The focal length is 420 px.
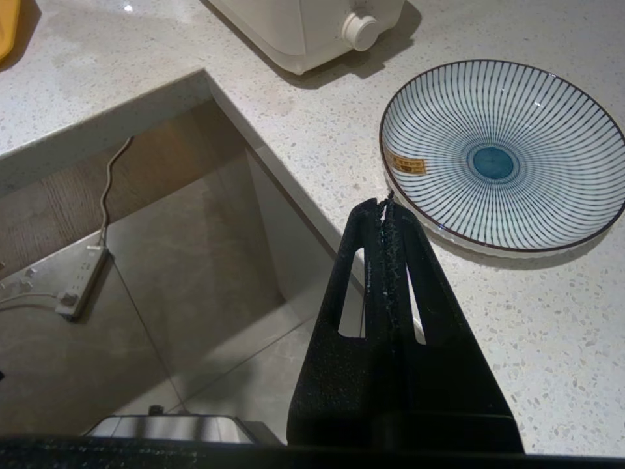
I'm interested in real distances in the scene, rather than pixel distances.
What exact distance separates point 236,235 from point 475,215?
1090 mm

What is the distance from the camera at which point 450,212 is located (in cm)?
30.4

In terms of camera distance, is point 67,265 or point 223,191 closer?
point 223,191

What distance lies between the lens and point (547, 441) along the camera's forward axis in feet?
0.77

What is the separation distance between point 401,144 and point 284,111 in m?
0.11

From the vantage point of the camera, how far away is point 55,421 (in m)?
1.08

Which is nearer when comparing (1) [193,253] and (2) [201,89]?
(2) [201,89]

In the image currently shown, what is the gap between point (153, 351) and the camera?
115.9 centimetres

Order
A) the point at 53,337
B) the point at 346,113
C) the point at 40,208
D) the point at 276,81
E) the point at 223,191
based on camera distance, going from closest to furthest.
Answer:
the point at 346,113 < the point at 276,81 < the point at 223,191 < the point at 53,337 < the point at 40,208

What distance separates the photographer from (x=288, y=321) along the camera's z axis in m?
1.17

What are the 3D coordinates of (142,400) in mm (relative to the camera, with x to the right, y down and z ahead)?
(-431, 422, 1093)

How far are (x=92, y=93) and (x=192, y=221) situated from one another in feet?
3.26

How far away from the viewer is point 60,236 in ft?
4.53

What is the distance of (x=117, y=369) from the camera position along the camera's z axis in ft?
3.74

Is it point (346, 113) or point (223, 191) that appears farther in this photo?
point (223, 191)

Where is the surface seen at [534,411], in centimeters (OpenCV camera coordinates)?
(13.3, 10.6, 24.2)

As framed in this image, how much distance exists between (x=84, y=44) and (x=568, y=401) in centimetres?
52.1

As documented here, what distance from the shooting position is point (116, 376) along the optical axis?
44.52 inches

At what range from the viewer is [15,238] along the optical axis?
4.551ft

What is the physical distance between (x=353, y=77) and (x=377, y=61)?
0.03 metres

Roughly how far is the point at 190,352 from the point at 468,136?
3.318 ft

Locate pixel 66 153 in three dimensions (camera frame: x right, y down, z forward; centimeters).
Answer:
(-22.5, -7.4, 39.9)

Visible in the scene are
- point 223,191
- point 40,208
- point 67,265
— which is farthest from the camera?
point 40,208
